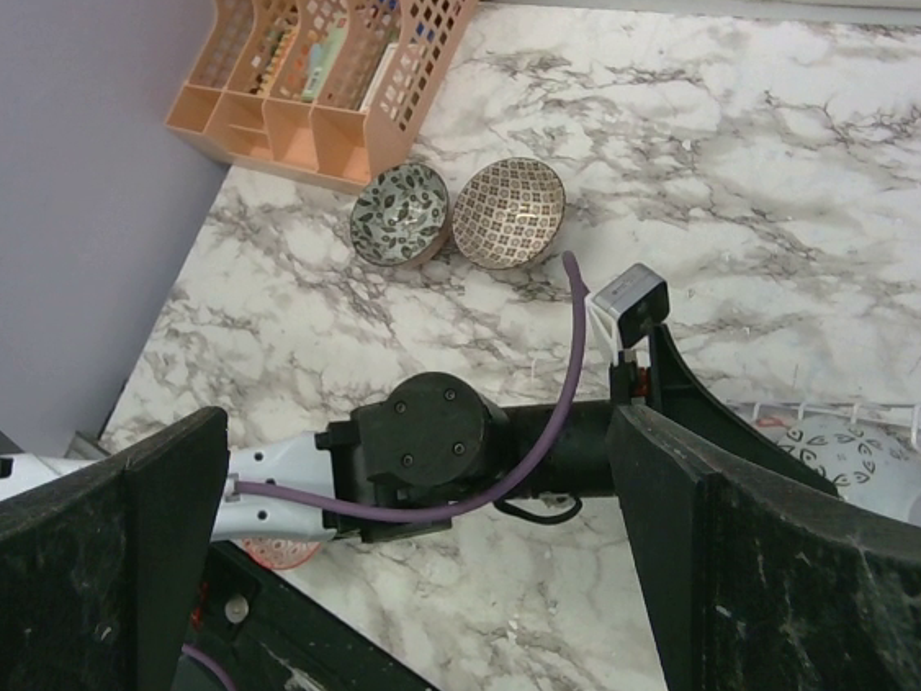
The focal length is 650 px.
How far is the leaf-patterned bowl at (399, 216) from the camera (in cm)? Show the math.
Actual size: about 10.6 cm
Edge pixels: (399, 166), (399, 264)
Size in the image = 264 - 166 = 98 px
Depth = focal length * actual size / size in the image = 650 * 10.6 / 98 = 70.3 cm
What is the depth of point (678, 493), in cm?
10.7
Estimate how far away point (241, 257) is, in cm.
83.9
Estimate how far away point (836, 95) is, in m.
0.572
